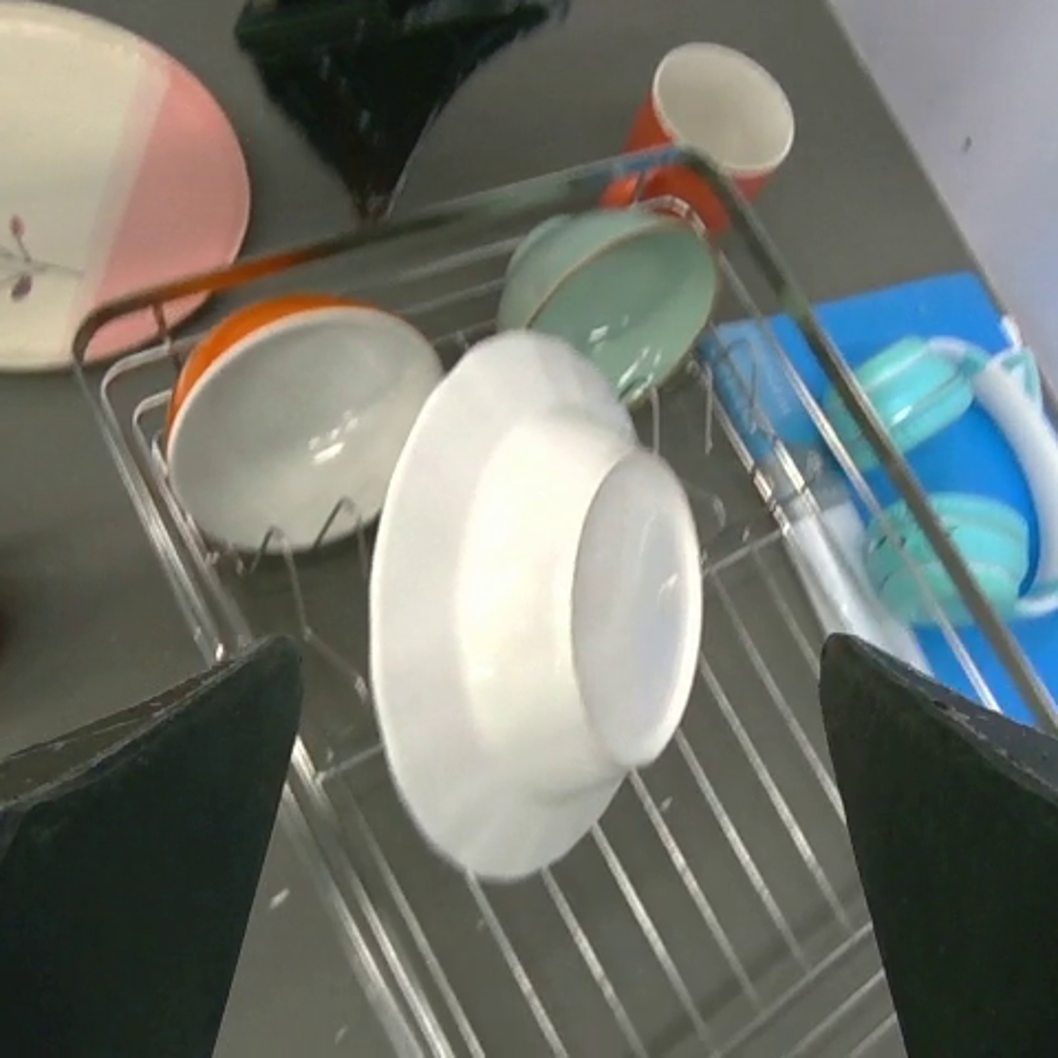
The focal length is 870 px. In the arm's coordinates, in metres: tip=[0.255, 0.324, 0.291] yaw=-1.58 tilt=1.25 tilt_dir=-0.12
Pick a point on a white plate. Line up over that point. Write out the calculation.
White plate: at (65, 175)
Going straight down, the gripper lands at: (430, 741)
Gap right in the image ~ -0.180 m
Gap up in the image ~ 0.286 m
Image right, in the arm's axes = (cos(yaw), sin(yaw)) = (cos(-1.58), sin(-1.58)) = (-0.009, -1.000)
Image up, in the arm's axes = (-sin(yaw), cos(yaw)) = (1.000, -0.009)
Move = gap right * image right + gap up * image up = -0.180 * (-0.009, -1.000) + 0.286 * (1.000, -0.009) = (0.288, 0.177) m
Target = tip + move = (0.255, 0.324) + (0.288, 0.177) = (0.543, 0.501) m
Length of the move = sqrt(0.288**2 + 0.177**2) = 0.338 m
Already lined up (within 0.02 m)? 0.338 >= 0.02, so no
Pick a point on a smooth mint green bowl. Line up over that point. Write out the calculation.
Smooth mint green bowl: at (618, 285)
Going straight down, the gripper lands at: (430, 741)
Gap right in the image ~ 0.087 m
Gap up in the image ~ 0.228 m
Image right, in the arm's axes = (cos(yaw), sin(yaw)) = (cos(-1.58), sin(-1.58)) = (-0.009, -1.000)
Image up, in the arm's axes = (-sin(yaw), cos(yaw)) = (1.000, -0.009)
Move = gap right * image right + gap up * image up = 0.087 * (-0.009, -1.000) + 0.228 * (1.000, -0.009) = (0.227, -0.089) m
Target = tip + move = (0.255, 0.324) + (0.227, -0.089) = (0.482, 0.235) m
Length of the move = sqrt(0.227**2 + (-0.089)**2) = 0.244 m
Already lined up (within 0.02 m)? 0.244 >= 0.02, so no
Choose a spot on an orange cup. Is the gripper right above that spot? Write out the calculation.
Orange cup: at (717, 104)
Going straight down, the gripper lands at: (430, 741)
Gap right in the image ~ 0.152 m
Gap up in the image ~ 0.371 m
Image right, in the arm's axes = (cos(yaw), sin(yaw)) = (cos(-1.58), sin(-1.58)) = (-0.009, -1.000)
Image up, in the arm's axes = (-sin(yaw), cos(yaw)) = (1.000, -0.009)
Move = gap right * image right + gap up * image up = 0.152 * (-0.009, -1.000) + 0.371 * (1.000, -0.009) = (0.370, -0.155) m
Target = tip + move = (0.255, 0.324) + (0.370, -0.155) = (0.625, 0.169) m
Length of the move = sqrt(0.370**2 + (-0.155)**2) = 0.401 m
Lined up (within 0.02 m)? 0.401 >= 0.02, so no
